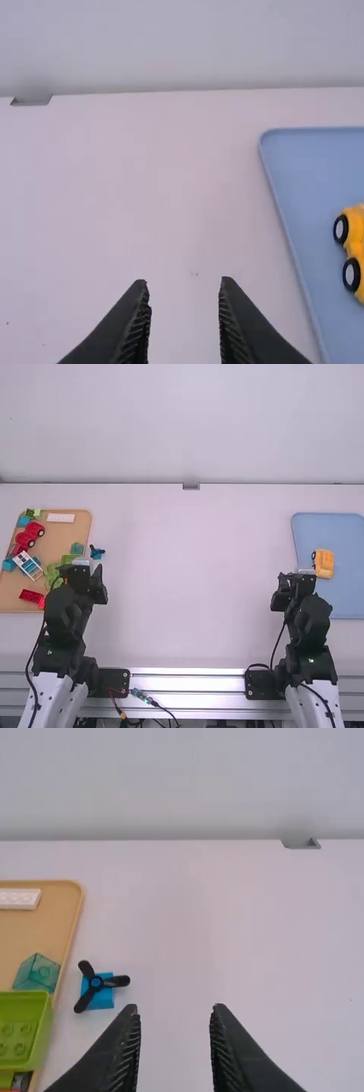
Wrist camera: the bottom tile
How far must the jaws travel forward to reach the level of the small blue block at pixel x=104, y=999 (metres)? The small blue block at pixel x=104, y=999 is 0.153 m ahead.
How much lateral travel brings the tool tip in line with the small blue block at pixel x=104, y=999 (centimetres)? 6.8 cm to the left to line up with the small blue block at pixel x=104, y=999.
